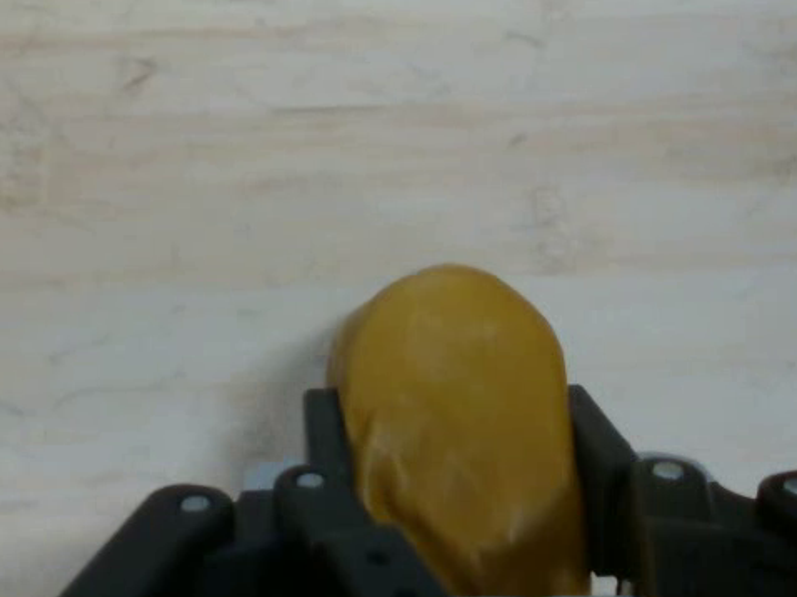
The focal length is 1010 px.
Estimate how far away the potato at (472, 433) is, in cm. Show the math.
True size ≈ 3.8 cm
Edges: (351, 448), (571, 422)
Apparent size = √((571 - 351)² + (448 - 422)²) = 222 px
Distance = focal length × true size / apparent size = 1010 × 3.8 / 222 = 17.3 cm
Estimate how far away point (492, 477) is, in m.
0.163
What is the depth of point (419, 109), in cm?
23.8
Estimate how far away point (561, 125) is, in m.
0.238
